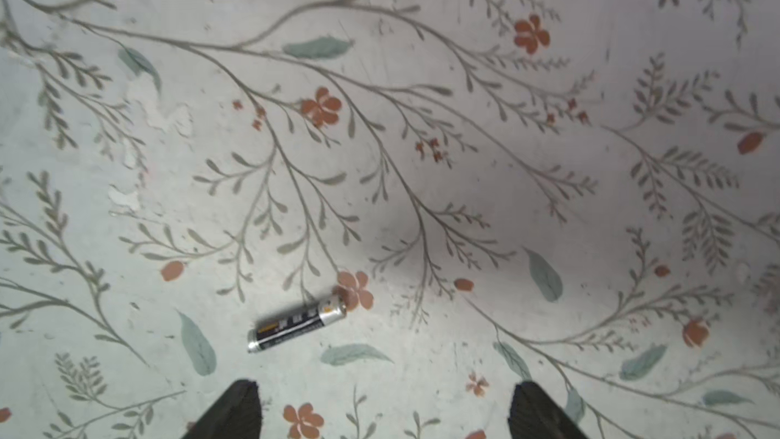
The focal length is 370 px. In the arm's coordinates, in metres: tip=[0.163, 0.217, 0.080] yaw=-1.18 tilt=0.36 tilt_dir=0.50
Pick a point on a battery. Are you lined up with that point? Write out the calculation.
Battery: at (307, 319)
Going straight down, the gripper lands at: (388, 298)
Error right in the image ~ -0.036 m
Error up in the image ~ -0.008 m
Image right, in the arm's axes = (cos(yaw), sin(yaw)) = (cos(-1.18), sin(-1.18)) = (0.381, -0.925)
Image up, in the arm's axes = (-sin(yaw), cos(yaw)) = (0.925, 0.381)
Move = error right * image right + error up * image up = -0.036 * (0.381, -0.925) + (-0.008) * (0.925, 0.381) = (-0.021, 0.030) m
Target = tip + move = (0.163, 0.217) + (-0.021, 0.030) = (0.142, 0.247) m
Distance to move = sqrt((-0.021)**2 + 0.030**2) = 0.037 m
Lined up (within 0.02 m)? 0.037 >= 0.02, so no
